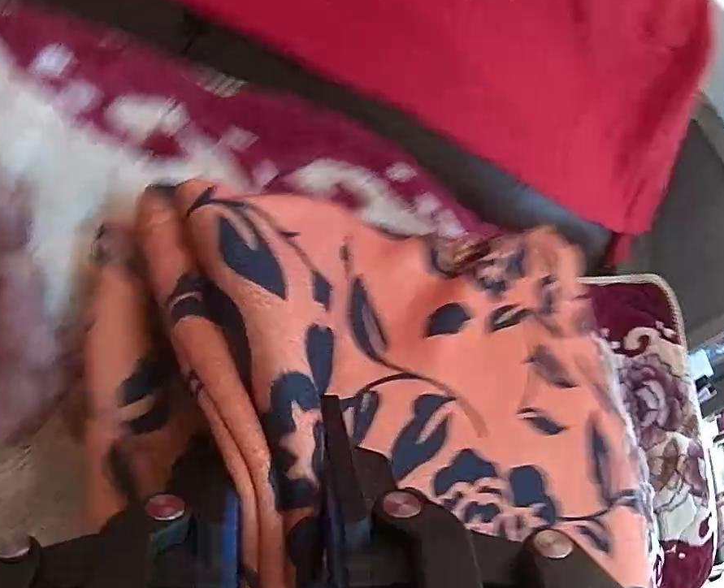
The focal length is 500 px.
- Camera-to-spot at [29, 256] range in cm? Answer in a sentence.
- The spot at [29, 256] appears at a camera distance of 13.2 cm.
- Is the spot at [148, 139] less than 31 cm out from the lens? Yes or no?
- Yes
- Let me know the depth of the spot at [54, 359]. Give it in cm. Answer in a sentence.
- The picture puts the spot at [54, 359] at a depth of 12.7 cm.
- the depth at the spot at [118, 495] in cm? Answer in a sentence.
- Along the camera's viewing axis, the spot at [118, 495] is 10.3 cm out.
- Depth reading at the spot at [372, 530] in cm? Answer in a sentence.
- The picture puts the spot at [372, 530] at a depth of 7.8 cm.
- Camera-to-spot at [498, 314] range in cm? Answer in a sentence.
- The estimated depth of the spot at [498, 314] from the camera is 19.5 cm.
